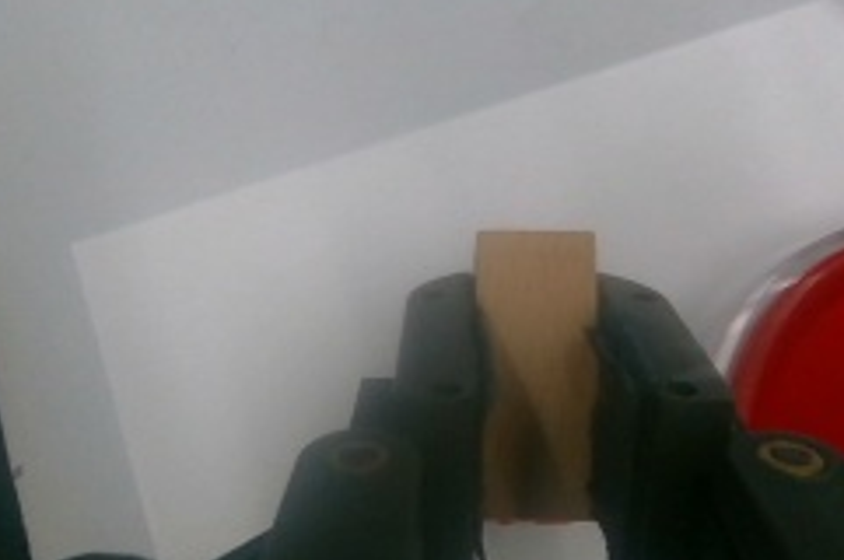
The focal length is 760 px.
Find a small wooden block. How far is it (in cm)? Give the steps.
Location: (534, 358)
Edges: (535, 232), (535, 519)
Size in pixels = 519 − 232 = 287 px
Actual size ≈ 3.5 cm
Depth = focal length × actual size / size in pixels = 760 × 3.5 / 287 = 9.3 cm
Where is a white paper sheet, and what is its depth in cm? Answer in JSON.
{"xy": [253, 320], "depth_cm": 12.5}
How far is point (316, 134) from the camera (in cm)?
13.4
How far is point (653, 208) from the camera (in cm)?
13.3
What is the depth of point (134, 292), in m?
0.126
